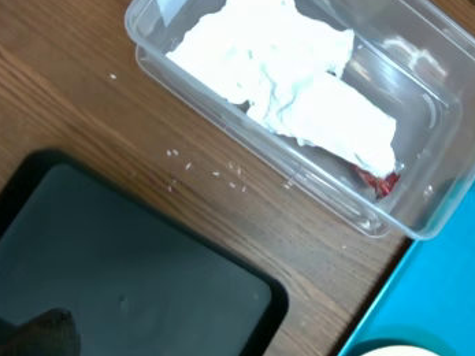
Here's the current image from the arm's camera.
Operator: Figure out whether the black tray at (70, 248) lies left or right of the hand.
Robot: left
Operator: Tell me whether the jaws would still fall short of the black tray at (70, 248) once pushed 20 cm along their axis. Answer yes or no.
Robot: yes
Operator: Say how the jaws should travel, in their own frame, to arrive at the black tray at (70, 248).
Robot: 20.9 cm to the left, 17.0 cm down, 27.0 cm forward
